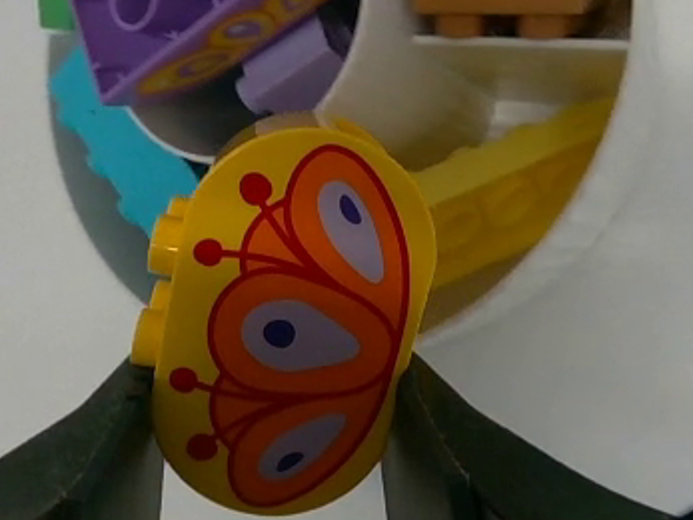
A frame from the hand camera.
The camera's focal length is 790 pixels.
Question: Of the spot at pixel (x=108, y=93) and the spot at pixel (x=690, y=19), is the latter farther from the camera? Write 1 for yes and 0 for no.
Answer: 1

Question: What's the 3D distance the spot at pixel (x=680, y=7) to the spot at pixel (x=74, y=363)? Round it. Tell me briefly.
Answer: About 26 cm apart.

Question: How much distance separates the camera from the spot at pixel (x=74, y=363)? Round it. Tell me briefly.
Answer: 32 cm or so.

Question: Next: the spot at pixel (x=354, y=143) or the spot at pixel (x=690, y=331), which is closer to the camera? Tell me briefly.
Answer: Should be the spot at pixel (x=354, y=143).

